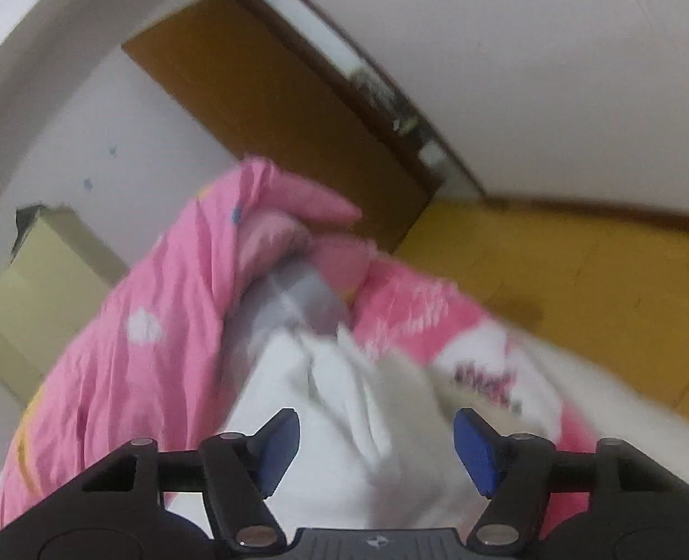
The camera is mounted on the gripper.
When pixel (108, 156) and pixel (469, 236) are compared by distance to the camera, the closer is pixel (469, 236).
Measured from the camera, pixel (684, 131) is 0.6 metres away.
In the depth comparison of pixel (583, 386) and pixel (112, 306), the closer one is pixel (583, 386).
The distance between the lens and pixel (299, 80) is 2.2 metres.
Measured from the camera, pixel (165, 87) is 1.9 metres away.
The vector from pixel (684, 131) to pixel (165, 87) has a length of 2.2 metres.
